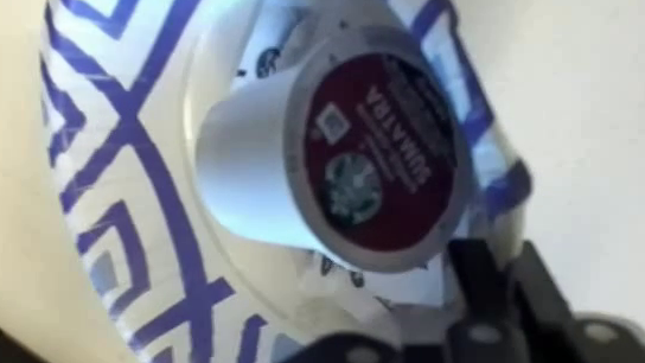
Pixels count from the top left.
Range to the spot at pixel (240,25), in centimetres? 21.1
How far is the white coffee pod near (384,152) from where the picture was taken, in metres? 0.179
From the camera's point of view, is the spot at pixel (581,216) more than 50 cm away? no
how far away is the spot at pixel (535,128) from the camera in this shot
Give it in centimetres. 22.2
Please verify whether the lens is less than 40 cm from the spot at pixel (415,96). yes
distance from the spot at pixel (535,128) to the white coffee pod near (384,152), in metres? 0.060
